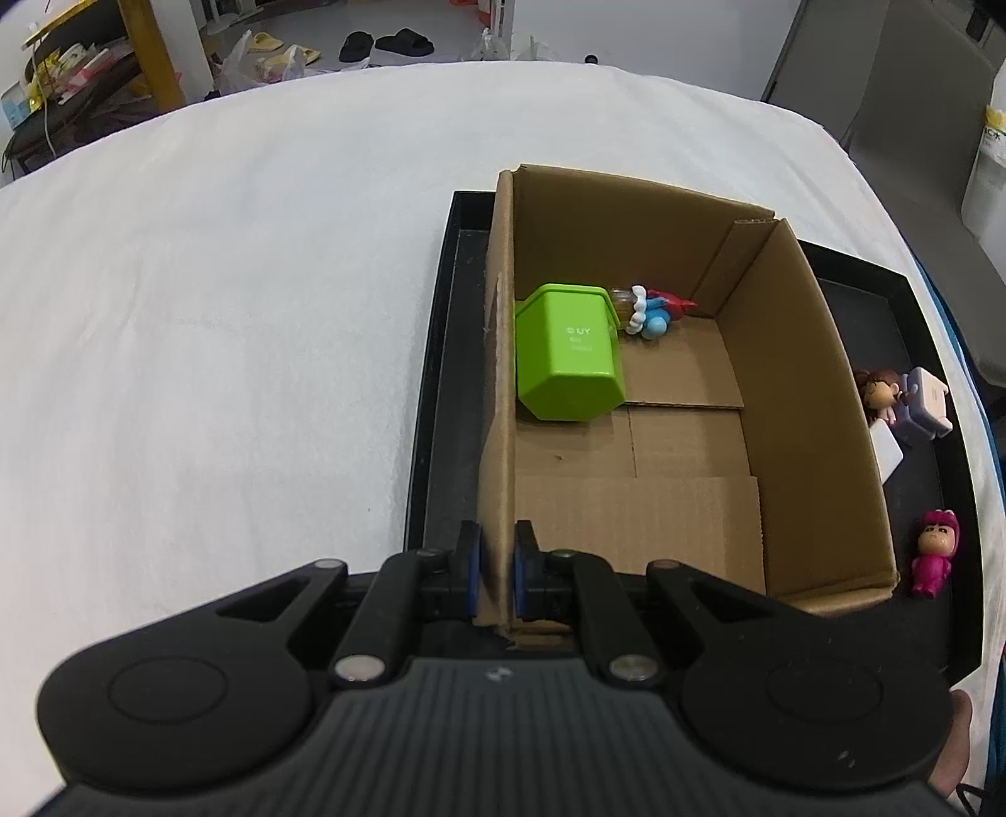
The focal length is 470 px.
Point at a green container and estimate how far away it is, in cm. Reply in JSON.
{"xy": [568, 352], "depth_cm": 20.3}
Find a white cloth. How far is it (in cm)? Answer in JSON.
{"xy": [221, 302], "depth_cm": 29.4}
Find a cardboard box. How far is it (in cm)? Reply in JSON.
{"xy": [810, 403], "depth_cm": 18.8}
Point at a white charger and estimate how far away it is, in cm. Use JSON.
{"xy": [886, 453], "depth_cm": 24.2}
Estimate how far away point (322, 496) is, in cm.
24.0
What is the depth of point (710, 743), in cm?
4.2
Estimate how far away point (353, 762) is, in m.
0.042
